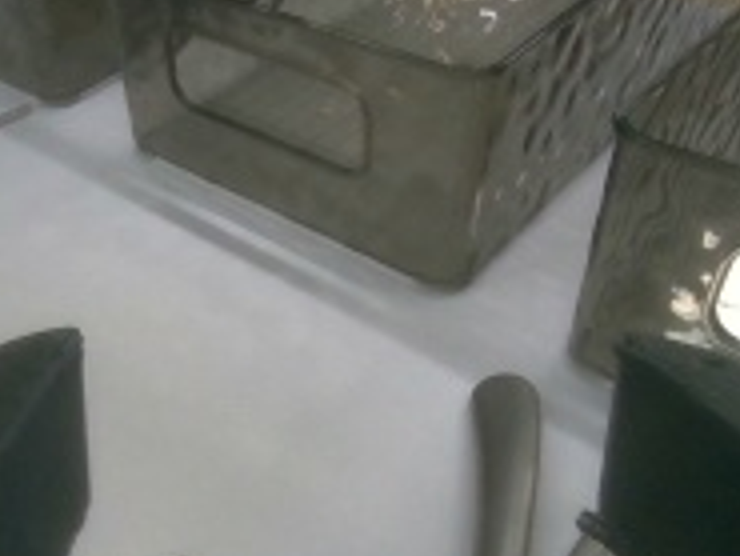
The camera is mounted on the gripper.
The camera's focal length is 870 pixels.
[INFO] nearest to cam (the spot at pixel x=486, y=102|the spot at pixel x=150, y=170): the spot at pixel x=486, y=102
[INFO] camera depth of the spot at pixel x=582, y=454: 9.3 inches
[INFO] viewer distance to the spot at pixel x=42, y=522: 3.1 inches
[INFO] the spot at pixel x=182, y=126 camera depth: 12.4 inches
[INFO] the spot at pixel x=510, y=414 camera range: 9.3 inches
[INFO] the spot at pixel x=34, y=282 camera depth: 11.0 inches
